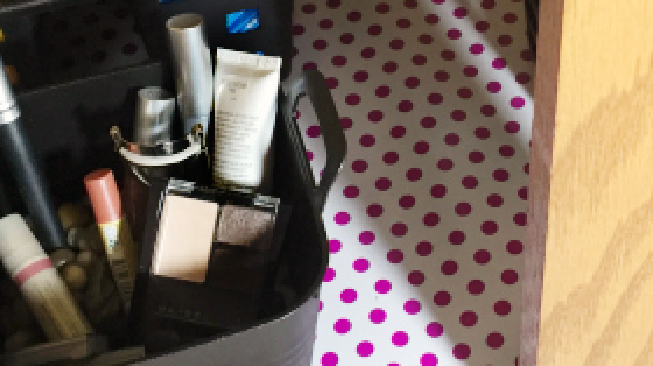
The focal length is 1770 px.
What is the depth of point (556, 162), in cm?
70.7
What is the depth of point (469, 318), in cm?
91.2
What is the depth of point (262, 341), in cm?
79.9
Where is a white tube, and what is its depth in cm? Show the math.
Pixel: (243, 120)
Edges: (241, 187), (246, 52)
Apparent size = √((246 − 241)² + (187 − 52)²) = 135 px
Real size ≈ 6.6 cm
Distance = focal length × real size / apparent size = 1770 × 6.6 / 135 = 86.5 cm
